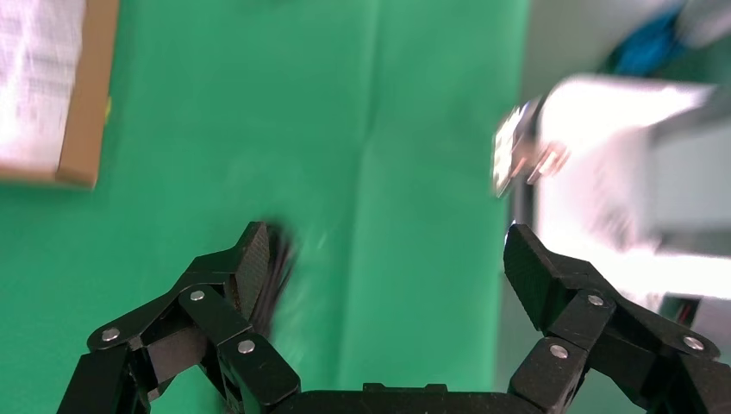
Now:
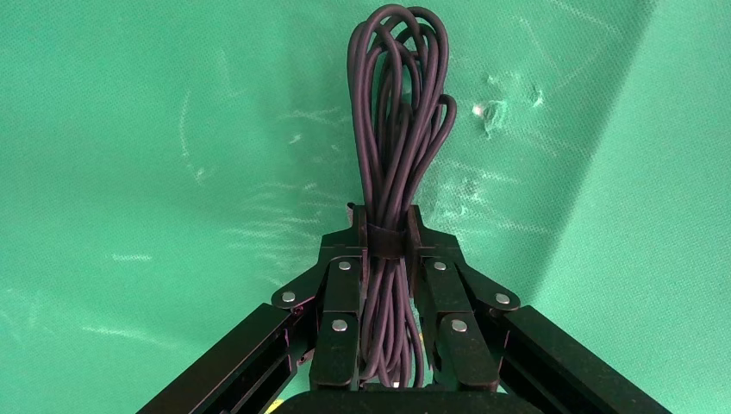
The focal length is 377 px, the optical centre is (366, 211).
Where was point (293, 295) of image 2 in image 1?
on the gripper
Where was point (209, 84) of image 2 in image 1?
[175, 252]
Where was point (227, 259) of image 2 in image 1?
hidden
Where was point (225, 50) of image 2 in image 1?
[181, 236]
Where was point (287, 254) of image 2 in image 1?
hidden
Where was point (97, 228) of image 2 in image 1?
hidden
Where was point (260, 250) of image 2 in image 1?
hidden
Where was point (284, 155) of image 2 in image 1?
hidden
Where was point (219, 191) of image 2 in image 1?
hidden
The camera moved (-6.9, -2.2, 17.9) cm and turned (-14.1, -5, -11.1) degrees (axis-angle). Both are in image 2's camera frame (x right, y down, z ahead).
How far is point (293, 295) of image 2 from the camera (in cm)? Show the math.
Match in image 1: it moves with the camera, so can't triangulate
Depth: about 10.9 cm
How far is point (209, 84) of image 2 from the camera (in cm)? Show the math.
Match in image 1: (175, 252)
Lens distortion: small
Without the rotation = (175, 252) rotated by (14.1, 5, 11.1) degrees = (217, 126)
Disparity in y = 126 - 84 = 42 px
Pixels from centre = 126 - 211 = -85 px
Depth = (focal length * move down - pixels from centre * move ahead) / disparity = (377 * (-2.2) - (-85) * 17.9) / 42 = (-829.4 - (-1521.5)) / 42 = 692.1 / 42 = 16.5 cm
